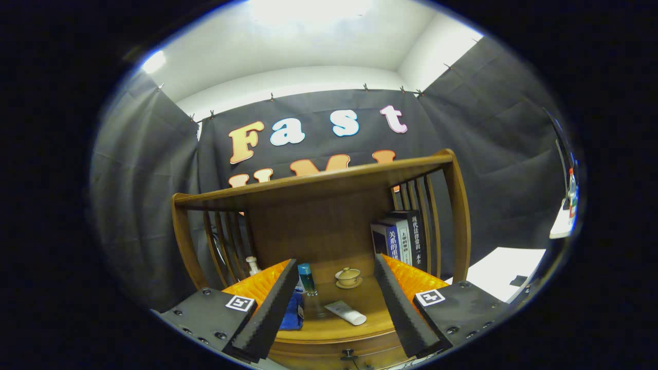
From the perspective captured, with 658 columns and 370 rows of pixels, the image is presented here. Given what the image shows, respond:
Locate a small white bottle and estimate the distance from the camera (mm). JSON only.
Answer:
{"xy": [252, 265], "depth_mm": 451}

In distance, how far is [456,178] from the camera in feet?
0.843

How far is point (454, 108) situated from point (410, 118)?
43.2 cm

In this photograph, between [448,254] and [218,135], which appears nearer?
[448,254]

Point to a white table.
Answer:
(506, 277)

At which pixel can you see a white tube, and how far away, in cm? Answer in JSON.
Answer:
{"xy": [345, 313], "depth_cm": 34.1}

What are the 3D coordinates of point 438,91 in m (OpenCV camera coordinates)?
(0.961, -1.056, 1.027)

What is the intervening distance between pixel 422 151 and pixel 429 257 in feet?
3.435

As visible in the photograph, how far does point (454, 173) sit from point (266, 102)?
4.864ft

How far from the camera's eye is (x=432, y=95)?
112.3 cm

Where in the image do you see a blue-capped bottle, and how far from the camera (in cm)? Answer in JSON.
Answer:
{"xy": [307, 279], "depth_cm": 45.8}

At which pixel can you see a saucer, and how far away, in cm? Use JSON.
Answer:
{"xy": [350, 285], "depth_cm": 47.2}

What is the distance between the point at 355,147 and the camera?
1104mm

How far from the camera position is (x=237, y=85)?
4.056ft

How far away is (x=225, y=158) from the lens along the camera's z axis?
104.4cm

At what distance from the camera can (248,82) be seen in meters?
1.248

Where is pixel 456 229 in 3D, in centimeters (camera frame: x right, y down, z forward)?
(24.8, 8.8, 26.2)

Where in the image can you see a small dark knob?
[348,354]

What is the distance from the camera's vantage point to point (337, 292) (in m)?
0.481

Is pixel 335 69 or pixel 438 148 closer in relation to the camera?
pixel 438 148

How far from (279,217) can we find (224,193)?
0.363 metres

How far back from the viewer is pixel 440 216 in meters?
0.951

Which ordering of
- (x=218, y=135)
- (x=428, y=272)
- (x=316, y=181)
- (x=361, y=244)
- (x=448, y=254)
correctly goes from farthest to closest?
(x=218, y=135), (x=448, y=254), (x=361, y=244), (x=428, y=272), (x=316, y=181)
